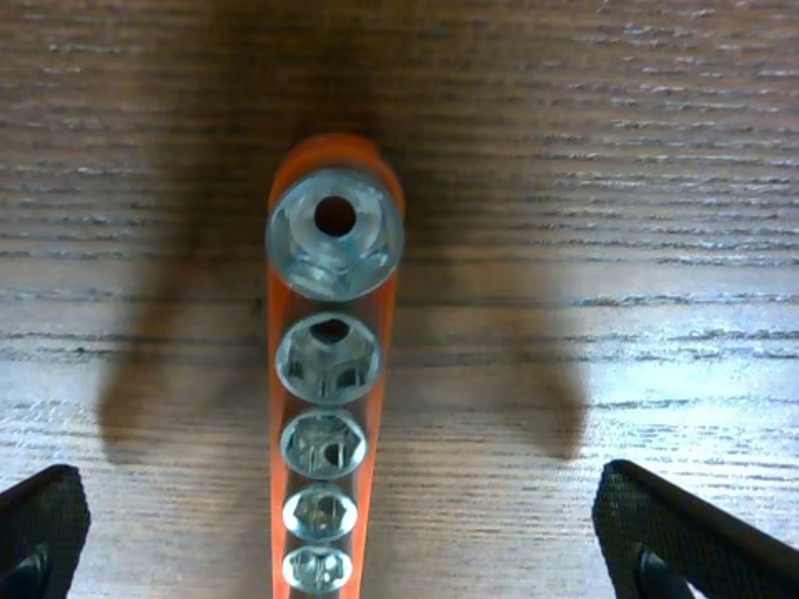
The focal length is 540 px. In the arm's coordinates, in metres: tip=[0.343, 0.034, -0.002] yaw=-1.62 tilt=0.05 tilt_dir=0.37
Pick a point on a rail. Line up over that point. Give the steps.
Rail: pixel (282, 408)
Going straight down, the gripper lands at: (339, 492)
Offset right in the image ≈ -0.007 m
Offset up in the image ≈ 0.025 m
Image right, in the arm's axes = (cos(yaw), sin(yaw)) = (cos(-1.62), sin(-1.62)) = (-0.049, -0.999)
Image up, in the arm's axes = (-sin(yaw), cos(yaw)) = (0.999, -0.049)
Move = offset right × image right + offset up × image up = -0.007 × (-0.049, -0.999) + 0.025 × (0.999, -0.049) = (0.025, 0.006) m
Goal = tip + move = (0.343, 0.034) + (0.025, 0.006) = (0.368, 0.040) m
Distance to move = √(0.025² + 0.006²) = 0.026 m
Lined up before the move (within 0.02 m)? 0.026 ≥ 0.02, so no
